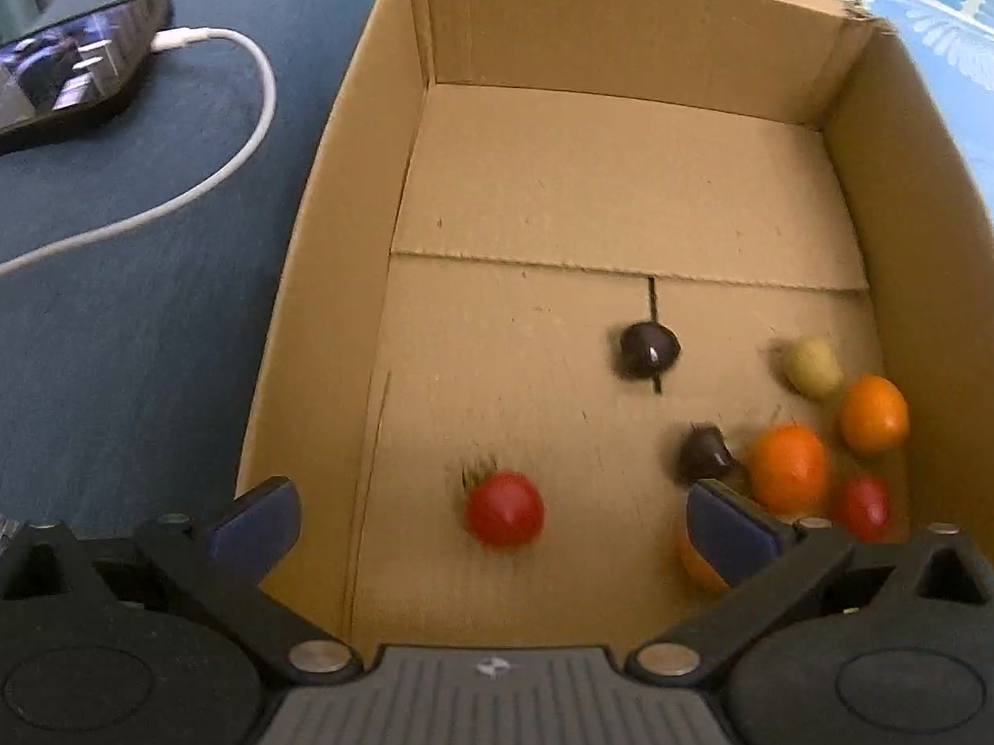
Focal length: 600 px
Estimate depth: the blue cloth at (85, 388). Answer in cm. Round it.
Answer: 16 cm or so.
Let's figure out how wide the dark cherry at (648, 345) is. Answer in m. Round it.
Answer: About 0.03 m.
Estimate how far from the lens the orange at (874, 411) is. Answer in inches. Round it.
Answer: Its depth is about 9 in.
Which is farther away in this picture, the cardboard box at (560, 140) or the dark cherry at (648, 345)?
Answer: The cardboard box is the farther one.
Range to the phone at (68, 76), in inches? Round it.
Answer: Maybe 7 in.
